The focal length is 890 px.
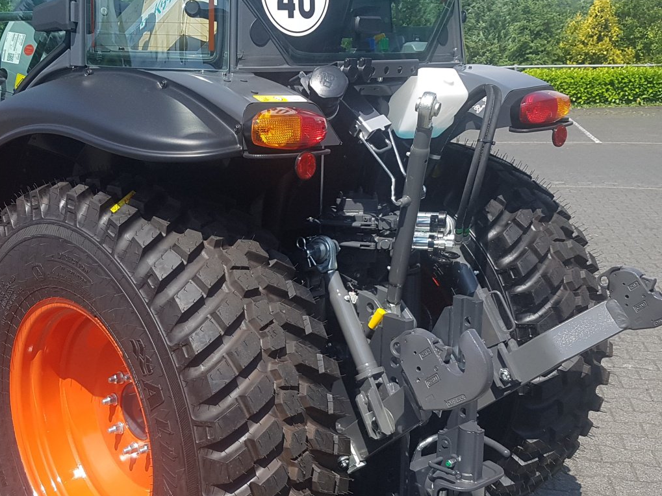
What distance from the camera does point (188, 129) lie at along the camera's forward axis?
2042 millimetres

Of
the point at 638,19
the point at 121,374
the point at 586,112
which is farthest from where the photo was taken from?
the point at 638,19

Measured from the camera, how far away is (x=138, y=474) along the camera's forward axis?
2685mm

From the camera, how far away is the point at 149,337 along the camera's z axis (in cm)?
209

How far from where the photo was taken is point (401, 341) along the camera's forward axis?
2.23m

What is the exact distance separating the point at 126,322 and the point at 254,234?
399 mm

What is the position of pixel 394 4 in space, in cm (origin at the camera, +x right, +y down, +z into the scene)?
(20, -79, 291)

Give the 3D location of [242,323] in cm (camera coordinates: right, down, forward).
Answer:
(-21, 18, 208)

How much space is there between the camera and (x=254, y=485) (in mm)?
2044

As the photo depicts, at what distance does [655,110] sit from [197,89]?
2155 centimetres

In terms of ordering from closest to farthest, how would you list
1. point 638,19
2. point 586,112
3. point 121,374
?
1. point 121,374
2. point 586,112
3. point 638,19

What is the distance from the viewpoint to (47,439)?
2690 millimetres

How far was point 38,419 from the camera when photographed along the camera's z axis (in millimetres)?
2677

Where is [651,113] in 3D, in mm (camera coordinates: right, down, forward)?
(7435, -3123, 21231)

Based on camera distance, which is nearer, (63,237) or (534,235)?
(63,237)

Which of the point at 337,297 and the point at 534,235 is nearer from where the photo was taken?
the point at 337,297

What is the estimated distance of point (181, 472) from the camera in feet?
6.83

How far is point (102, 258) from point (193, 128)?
412 mm

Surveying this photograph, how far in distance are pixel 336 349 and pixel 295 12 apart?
944mm

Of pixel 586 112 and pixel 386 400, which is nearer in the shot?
pixel 386 400

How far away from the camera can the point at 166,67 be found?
2.45 meters

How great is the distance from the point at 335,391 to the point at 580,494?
1632 millimetres

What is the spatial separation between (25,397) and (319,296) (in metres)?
0.97
